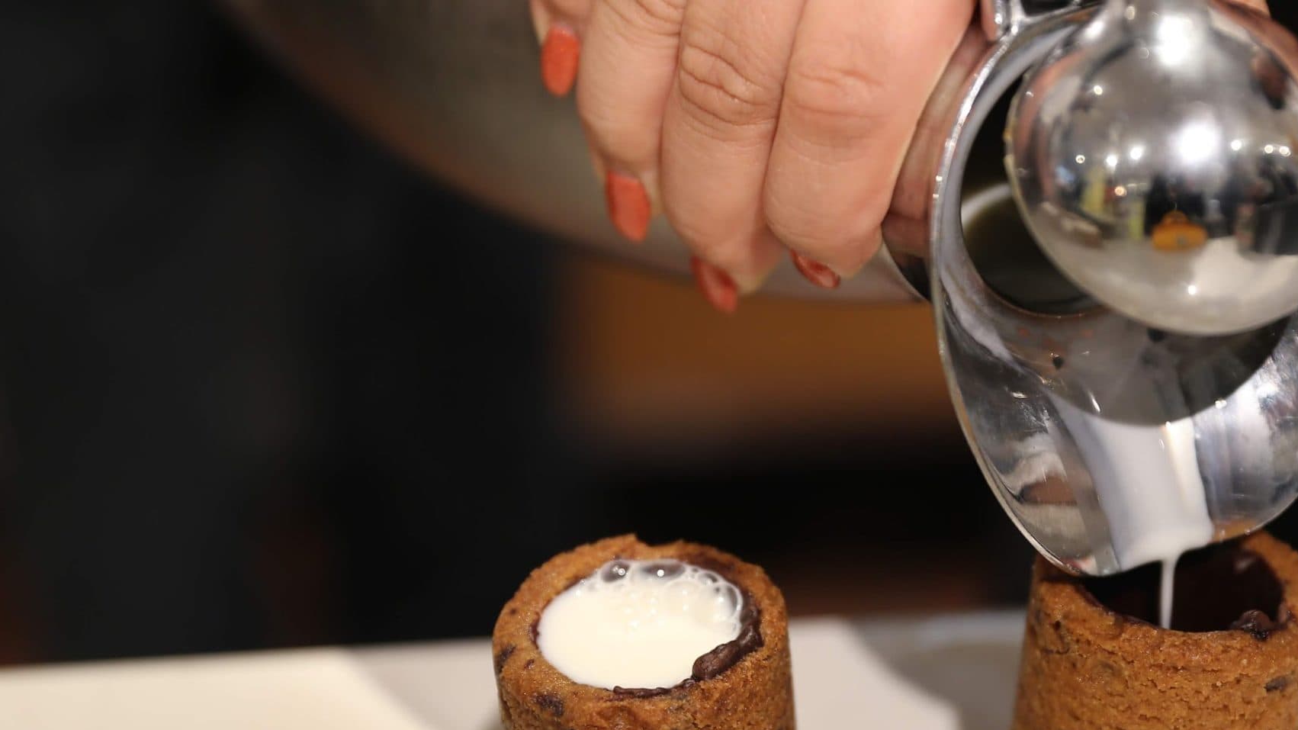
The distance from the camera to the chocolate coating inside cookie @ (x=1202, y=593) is 45.9 centimeters.
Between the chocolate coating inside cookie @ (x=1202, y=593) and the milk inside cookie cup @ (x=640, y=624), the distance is 9.9 centimeters.
